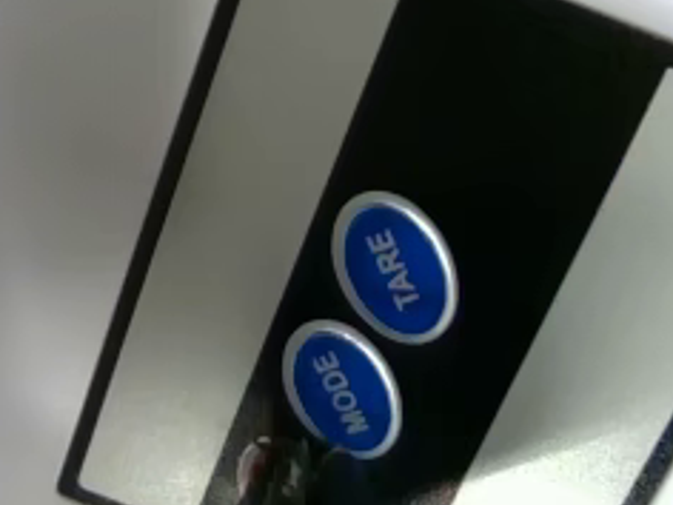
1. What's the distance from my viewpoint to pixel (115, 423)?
10 centimeters.
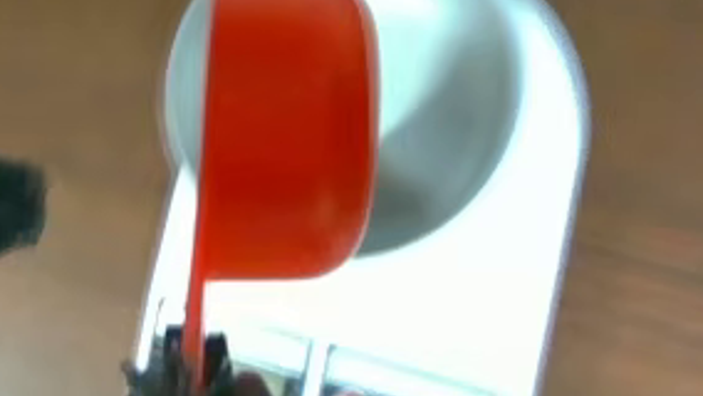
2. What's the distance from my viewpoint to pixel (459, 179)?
29 centimeters.
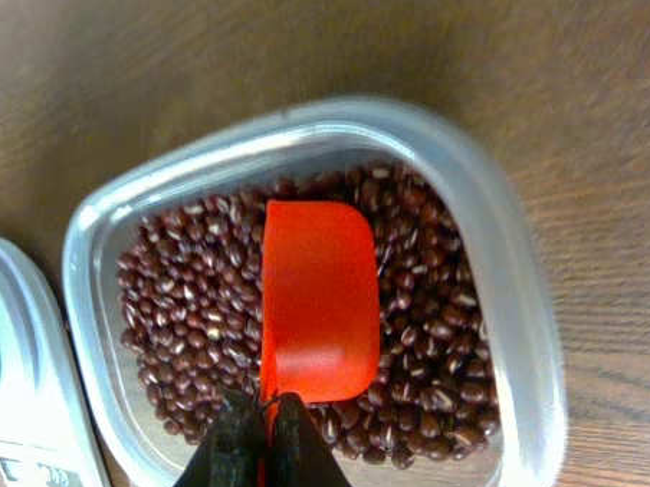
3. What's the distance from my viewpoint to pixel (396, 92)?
17 centimeters.
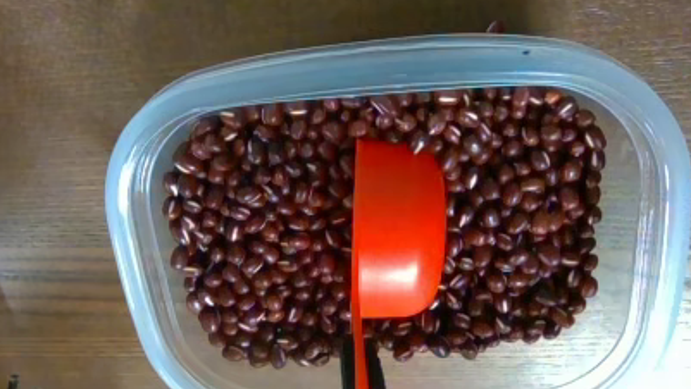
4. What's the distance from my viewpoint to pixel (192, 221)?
18 centimeters.
